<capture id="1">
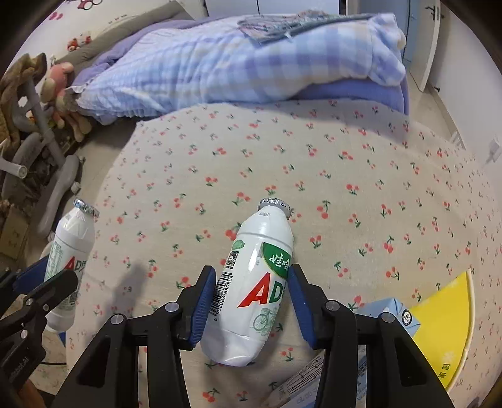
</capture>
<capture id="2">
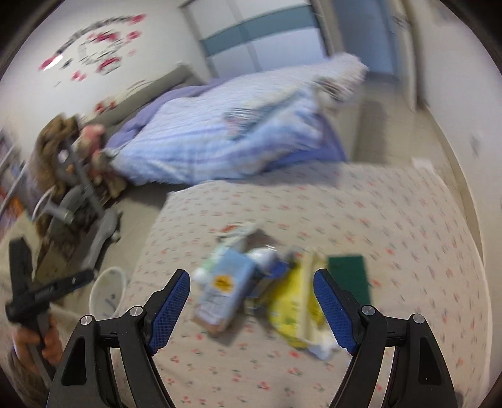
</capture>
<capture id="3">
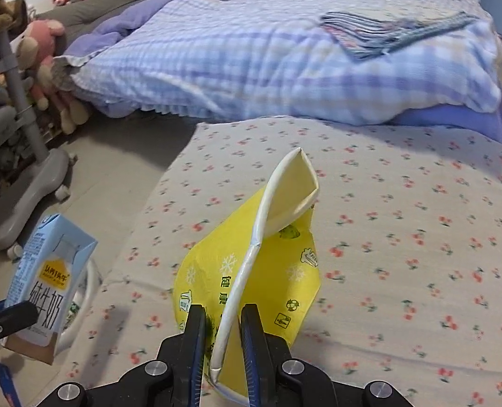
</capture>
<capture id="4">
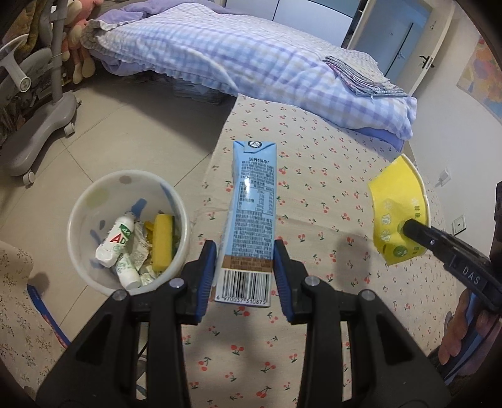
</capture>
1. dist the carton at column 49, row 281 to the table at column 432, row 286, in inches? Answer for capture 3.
12.9in.
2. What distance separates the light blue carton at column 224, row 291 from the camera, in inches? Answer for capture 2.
9.7in.
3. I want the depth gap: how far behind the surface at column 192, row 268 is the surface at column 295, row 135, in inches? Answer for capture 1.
2.3in.
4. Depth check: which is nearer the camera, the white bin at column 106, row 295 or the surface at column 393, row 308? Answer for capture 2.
The surface at column 393, row 308.
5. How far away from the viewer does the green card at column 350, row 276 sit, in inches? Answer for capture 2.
9.1in.
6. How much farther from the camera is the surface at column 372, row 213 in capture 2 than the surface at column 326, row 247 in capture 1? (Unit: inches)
5.8in.
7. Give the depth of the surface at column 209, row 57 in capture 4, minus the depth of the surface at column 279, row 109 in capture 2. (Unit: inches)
4.8in.
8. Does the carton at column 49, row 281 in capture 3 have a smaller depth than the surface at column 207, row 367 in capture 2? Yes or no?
Yes.
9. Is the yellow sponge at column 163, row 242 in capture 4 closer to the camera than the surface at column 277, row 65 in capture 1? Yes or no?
No.
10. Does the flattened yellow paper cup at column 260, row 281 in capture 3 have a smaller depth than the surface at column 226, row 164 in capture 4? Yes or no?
Yes.
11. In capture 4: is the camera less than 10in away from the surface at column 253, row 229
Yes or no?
Yes.
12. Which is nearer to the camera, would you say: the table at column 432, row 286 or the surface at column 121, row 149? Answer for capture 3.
The table at column 432, row 286.
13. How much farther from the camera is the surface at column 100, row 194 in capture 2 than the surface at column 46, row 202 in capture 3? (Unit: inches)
15.0in.
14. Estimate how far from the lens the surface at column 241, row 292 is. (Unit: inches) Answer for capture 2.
9.8in.
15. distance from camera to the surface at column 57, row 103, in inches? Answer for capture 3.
50.5in.
